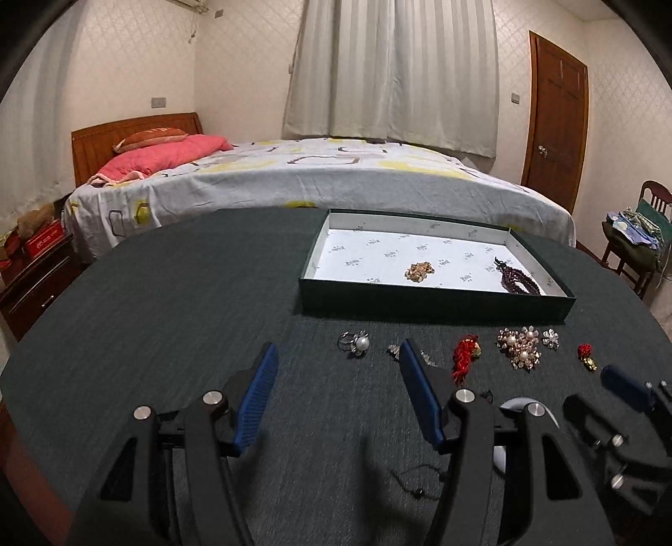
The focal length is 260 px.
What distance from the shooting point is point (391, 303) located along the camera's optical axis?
236 millimetres

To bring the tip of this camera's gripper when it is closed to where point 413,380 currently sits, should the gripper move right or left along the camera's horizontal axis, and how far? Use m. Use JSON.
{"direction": "right", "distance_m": 0.030}

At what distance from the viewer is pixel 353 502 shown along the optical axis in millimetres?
107

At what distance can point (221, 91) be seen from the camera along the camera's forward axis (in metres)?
1.551

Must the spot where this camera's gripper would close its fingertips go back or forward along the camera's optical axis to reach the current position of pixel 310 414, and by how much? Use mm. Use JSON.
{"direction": "forward", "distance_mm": 28}

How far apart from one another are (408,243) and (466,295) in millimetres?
175

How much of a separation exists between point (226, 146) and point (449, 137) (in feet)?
5.203

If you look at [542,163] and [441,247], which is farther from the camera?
[542,163]

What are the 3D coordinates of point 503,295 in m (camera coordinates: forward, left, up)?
(0.218, -0.163, -0.014)

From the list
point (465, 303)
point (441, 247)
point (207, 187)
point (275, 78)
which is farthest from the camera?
point (275, 78)

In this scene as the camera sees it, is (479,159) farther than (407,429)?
Yes

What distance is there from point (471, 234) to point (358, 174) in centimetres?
31.3

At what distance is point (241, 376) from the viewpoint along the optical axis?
3.43 inches

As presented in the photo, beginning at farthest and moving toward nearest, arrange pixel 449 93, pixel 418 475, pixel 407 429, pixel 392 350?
1. pixel 449 93
2. pixel 392 350
3. pixel 407 429
4. pixel 418 475

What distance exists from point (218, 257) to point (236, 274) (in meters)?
0.067

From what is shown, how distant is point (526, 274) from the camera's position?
31.8 centimetres

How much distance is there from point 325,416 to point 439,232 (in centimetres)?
34.8

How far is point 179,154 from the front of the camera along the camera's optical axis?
1.006 m

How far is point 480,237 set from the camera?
0.396 metres

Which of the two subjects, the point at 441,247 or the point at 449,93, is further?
the point at 449,93

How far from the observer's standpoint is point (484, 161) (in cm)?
169.6

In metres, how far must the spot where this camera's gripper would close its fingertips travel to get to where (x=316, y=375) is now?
0.070

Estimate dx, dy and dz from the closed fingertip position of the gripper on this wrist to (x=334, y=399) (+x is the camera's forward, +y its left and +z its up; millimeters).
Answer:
(40, 3, -49)

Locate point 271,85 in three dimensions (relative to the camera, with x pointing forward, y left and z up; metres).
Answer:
(1.543, 0.534, 1.551)

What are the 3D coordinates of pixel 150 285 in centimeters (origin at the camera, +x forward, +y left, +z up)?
(27.8, 25.5, -0.5)

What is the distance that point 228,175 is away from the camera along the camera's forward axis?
60.6 cm

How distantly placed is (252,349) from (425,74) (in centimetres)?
205.3
